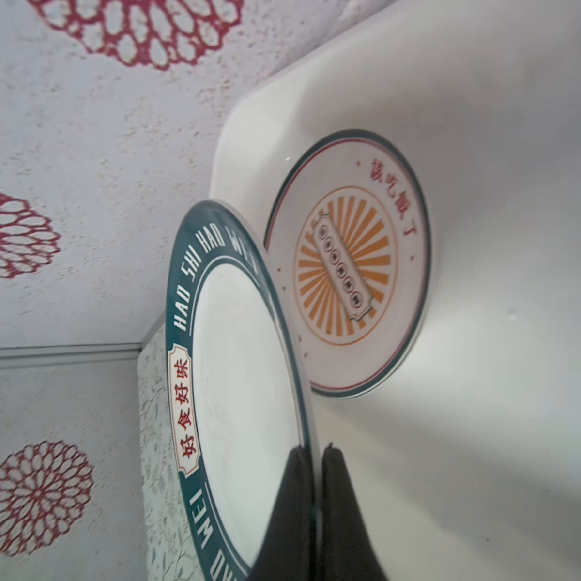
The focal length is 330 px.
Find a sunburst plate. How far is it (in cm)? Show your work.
Location: (353, 267)
Edge pixels: (322, 140), (386, 377)
Apparent span = √((386 - 322)² + (377 - 140)²) = 245 px
Physical span ≈ 17.5 cm
Depth = focal length × physical span / apparent span = 330 × 17.5 / 245 = 23.6 cm
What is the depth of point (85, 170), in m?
0.351
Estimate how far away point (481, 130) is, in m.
0.185
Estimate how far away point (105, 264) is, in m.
0.497
